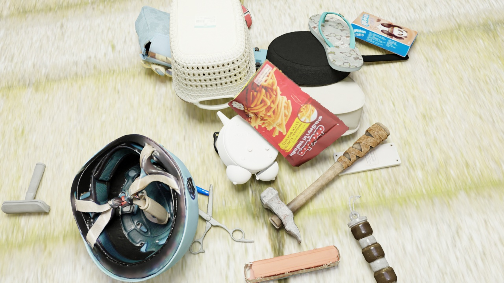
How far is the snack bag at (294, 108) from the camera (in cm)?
71.3
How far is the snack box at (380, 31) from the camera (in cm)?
89.9
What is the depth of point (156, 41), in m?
0.836
